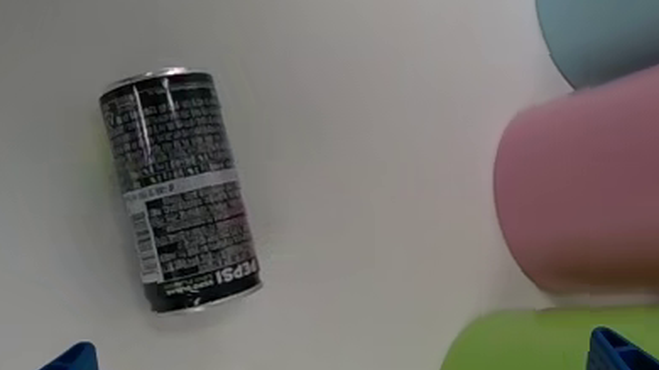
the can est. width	5.0 cm
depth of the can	28.6 cm
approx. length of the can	10.3 cm
